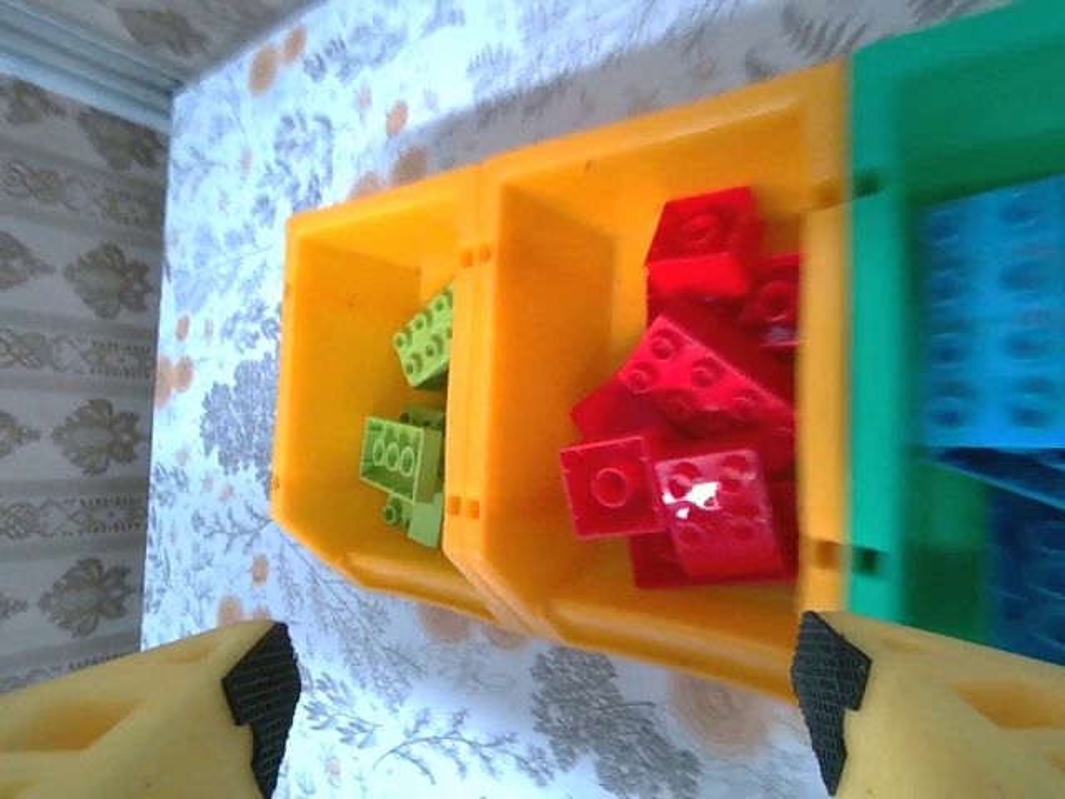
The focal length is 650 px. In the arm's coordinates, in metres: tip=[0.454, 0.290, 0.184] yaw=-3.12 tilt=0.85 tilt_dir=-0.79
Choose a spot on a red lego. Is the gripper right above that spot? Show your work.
Red lego: at (611, 490)
Spot straight below the gripper: (839, 546)
Error right in the picture ≈ -0.057 m
Error up in the picture ≈ 0.021 m
Picture right, in the arm's axes = (cos(yaw), sin(yaw)) = (cos(-3.12), sin(-3.12)) = (-1.000, -0.022)
Picture up, in the arm's axes = (-sin(yaw), cos(yaw)) = (0.022, -1.000)
Move = error right × picture right + error up × picture up = -0.057 × (-1.000, -0.022) + 0.021 × (0.022, -1.000) = (0.057, -0.020) m
New position = tip + move = (0.454, 0.290) + (0.057, -0.020) = (0.511, 0.270) m
Distance to move = √(0.057² + (-0.020)²) = 0.060 m
Lined up (within 0.02 m)? 0.060 ≥ 0.02, so no
